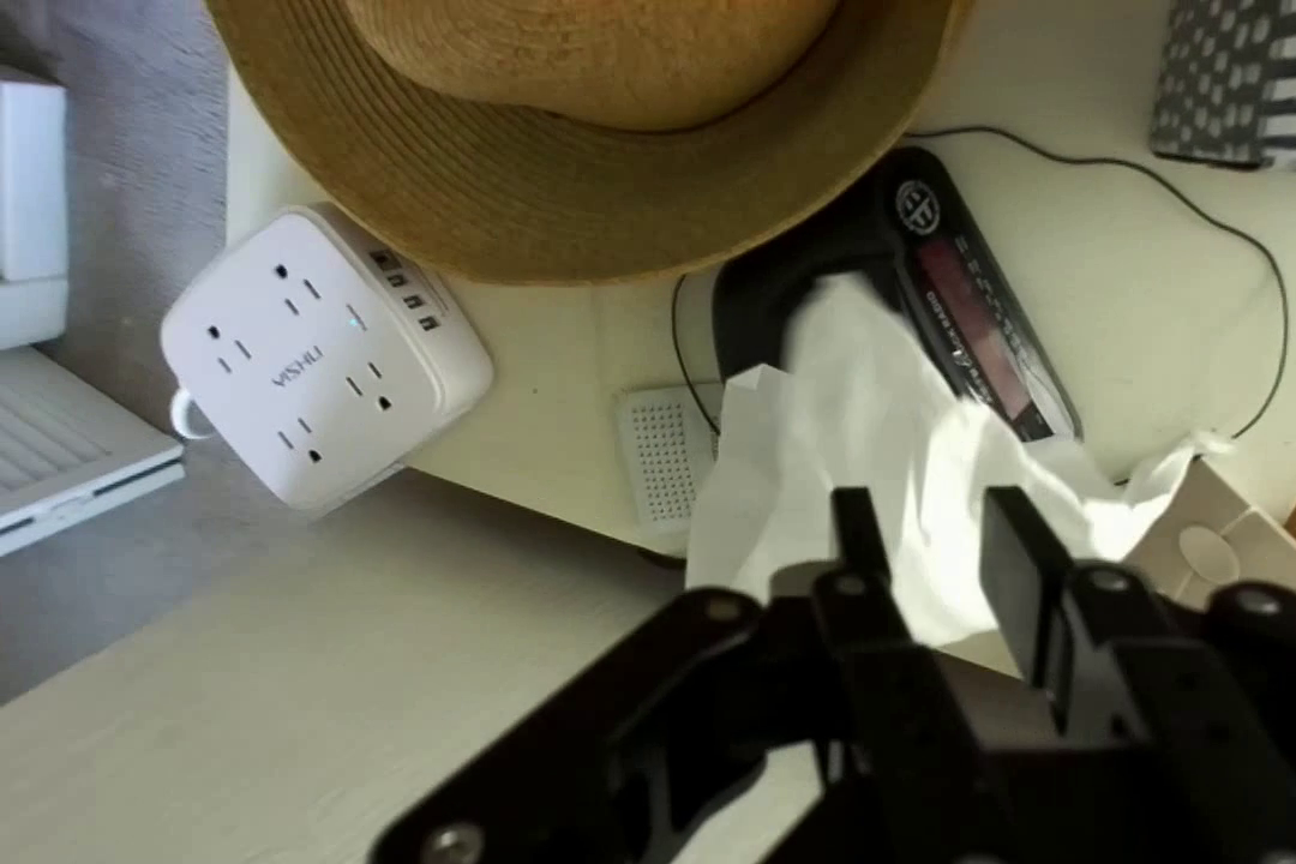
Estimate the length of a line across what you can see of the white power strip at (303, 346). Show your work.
Real size ≈ 10.4 cm
Edge pixels: (228, 250), (398, 467)
Size in pixels = sqrt((398 - 228)^2 + (467 - 250)^2) = 276 px
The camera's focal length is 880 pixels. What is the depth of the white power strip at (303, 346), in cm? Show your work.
Distance = focal length * real size / size in pixels = 880 * 10.4 / 276 = 33.2 cm
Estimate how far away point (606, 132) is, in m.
0.34
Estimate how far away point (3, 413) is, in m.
1.11
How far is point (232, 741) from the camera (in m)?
0.29
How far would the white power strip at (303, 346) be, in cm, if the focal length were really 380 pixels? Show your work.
Distance = focal length * real size / size in pixels = 380 * 10.4 / 276 = 14.3 cm
